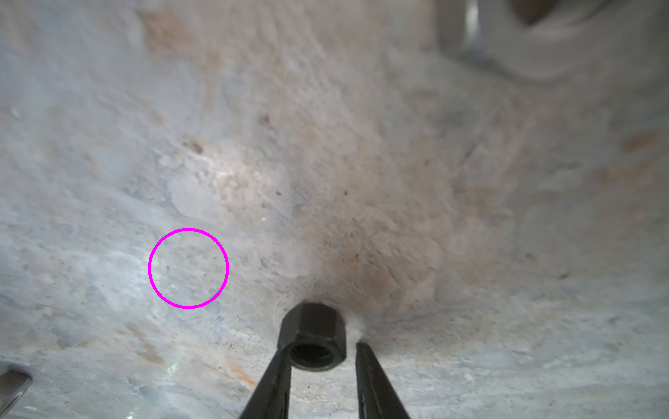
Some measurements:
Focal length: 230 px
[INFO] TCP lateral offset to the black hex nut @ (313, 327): Left by 0.002 meters
